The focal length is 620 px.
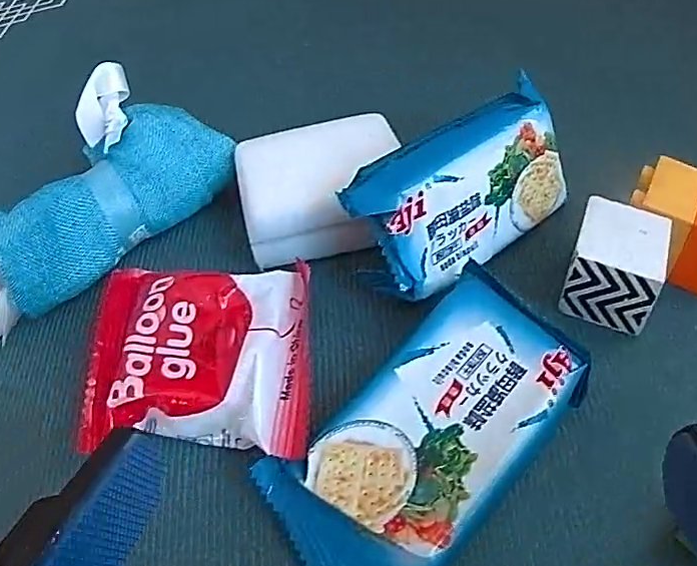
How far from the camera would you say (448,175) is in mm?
181

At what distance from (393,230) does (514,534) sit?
0.092 m

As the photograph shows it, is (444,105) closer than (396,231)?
No

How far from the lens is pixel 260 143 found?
21.8 centimetres

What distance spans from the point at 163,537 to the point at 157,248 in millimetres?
110

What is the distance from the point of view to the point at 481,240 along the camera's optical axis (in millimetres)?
197

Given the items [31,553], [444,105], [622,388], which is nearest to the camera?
[31,553]

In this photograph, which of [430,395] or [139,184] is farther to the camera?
[139,184]

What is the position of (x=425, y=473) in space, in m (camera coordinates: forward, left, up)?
(0.146, -0.018, -0.047)

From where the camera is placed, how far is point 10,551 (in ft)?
0.238

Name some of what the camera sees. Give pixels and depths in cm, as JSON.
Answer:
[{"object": "red Balloon glue packet", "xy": [197, 360], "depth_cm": 16.6}, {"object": "rolled blue towel", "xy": [102, 207], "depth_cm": 20.3}, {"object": "white box", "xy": [310, 188], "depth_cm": 20.4}, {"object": "orange block", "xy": [696, 223], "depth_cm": 18.0}, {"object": "zigzag cube", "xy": [612, 264], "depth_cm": 17.3}]

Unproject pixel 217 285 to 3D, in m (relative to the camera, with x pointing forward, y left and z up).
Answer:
(0.181, 0.039, -0.001)

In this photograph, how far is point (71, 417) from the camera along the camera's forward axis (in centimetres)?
18.4

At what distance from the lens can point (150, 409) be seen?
16.0cm

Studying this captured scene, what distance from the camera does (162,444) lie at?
0.177 m

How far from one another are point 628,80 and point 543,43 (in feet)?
0.176

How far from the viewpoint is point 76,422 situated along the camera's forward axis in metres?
0.183

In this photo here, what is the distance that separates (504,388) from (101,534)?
10.9 cm
